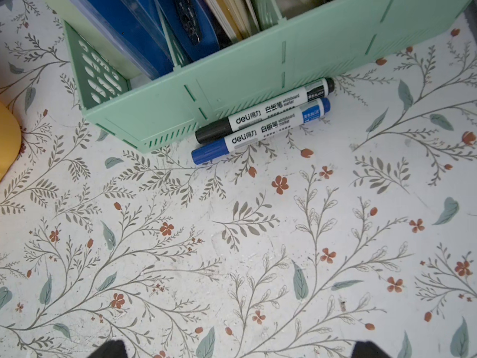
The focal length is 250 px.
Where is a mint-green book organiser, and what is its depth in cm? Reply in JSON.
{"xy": [315, 45], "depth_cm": 20.1}
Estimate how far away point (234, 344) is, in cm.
25.0
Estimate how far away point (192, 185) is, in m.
0.27
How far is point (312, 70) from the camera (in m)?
0.23
